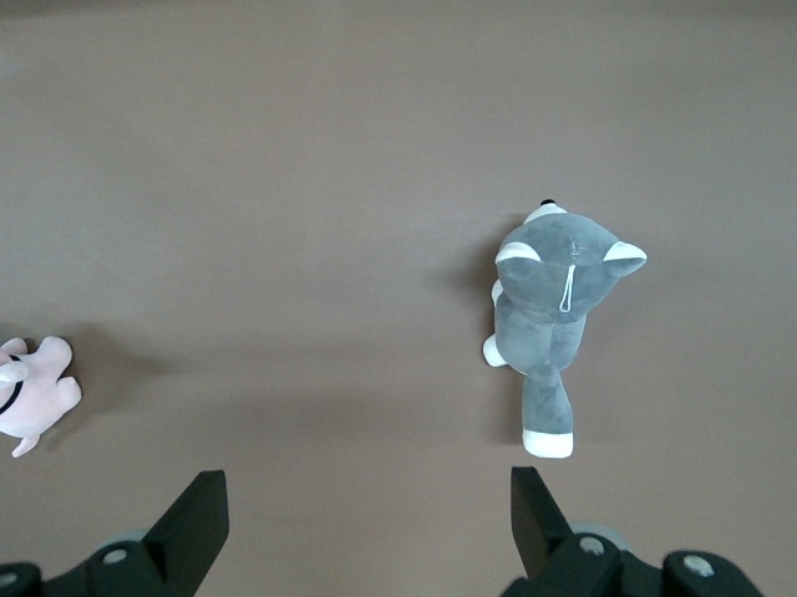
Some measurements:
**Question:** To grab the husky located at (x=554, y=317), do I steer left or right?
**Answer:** right

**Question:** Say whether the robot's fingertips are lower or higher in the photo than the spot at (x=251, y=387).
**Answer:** lower

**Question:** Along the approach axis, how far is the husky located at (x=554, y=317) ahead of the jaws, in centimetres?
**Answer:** approx. 32.2 cm

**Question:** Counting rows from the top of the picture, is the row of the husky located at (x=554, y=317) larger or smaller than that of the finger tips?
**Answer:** smaller

